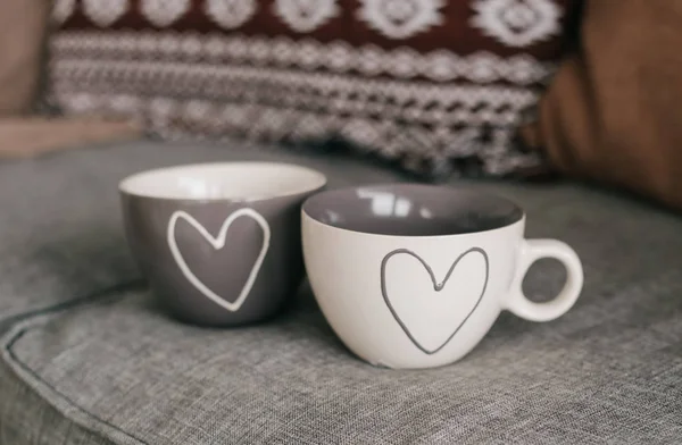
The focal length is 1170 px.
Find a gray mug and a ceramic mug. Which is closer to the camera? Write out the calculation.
Gray mug: at (219, 237), depth ≈ 61.3 cm
Ceramic mug: at (424, 270), depth ≈ 55.5 cm
Depths: 55.5 < 61.3
Answer: ceramic mug
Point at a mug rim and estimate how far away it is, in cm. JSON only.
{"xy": [415, 185], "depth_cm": 64.2}
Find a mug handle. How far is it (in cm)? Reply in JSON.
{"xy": [564, 294], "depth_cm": 59.6}
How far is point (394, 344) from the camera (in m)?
0.57
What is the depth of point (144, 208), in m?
0.62
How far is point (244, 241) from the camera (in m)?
0.62
